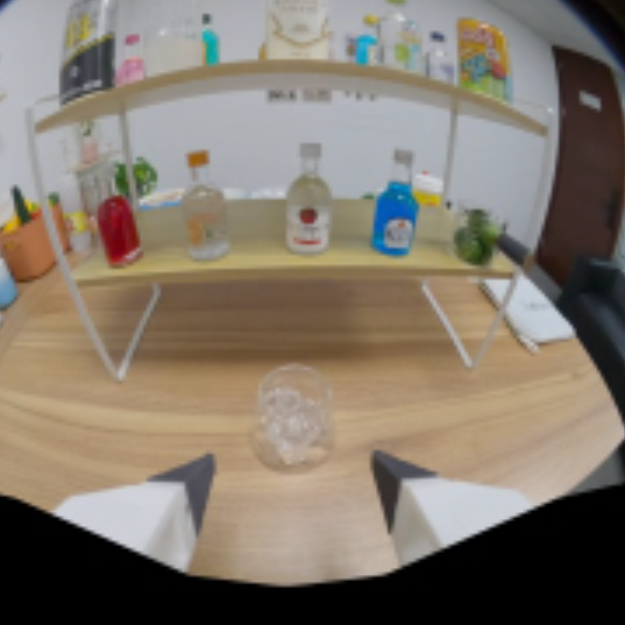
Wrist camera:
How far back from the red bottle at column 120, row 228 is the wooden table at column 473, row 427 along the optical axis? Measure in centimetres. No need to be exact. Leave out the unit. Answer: 8
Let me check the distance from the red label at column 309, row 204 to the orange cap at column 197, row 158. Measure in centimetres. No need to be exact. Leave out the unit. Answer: 10
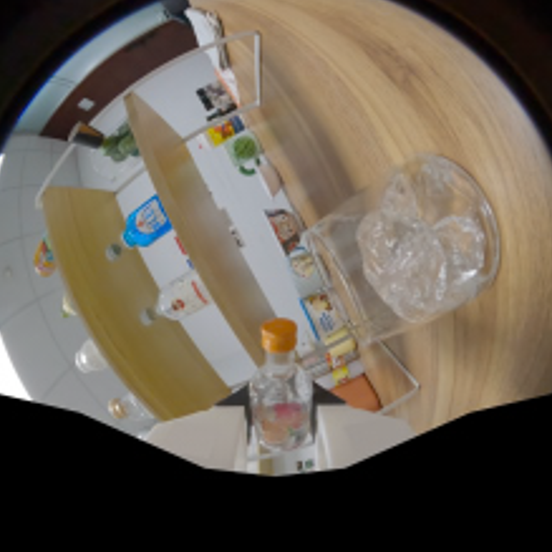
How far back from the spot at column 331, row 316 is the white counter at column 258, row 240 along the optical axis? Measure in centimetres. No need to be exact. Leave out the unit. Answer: 140
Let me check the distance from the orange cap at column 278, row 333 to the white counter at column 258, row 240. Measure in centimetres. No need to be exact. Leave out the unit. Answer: 194
